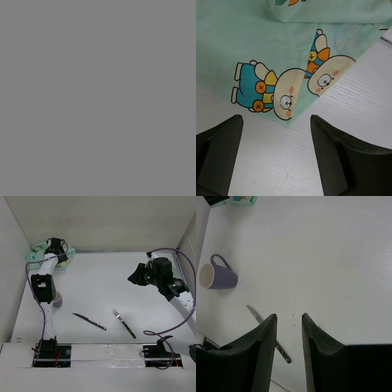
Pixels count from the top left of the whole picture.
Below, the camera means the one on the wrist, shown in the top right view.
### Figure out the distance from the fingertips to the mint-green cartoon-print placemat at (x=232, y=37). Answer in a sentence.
The gap between the jaw tips and the mint-green cartoon-print placemat at (x=232, y=37) is about 0.130 m.

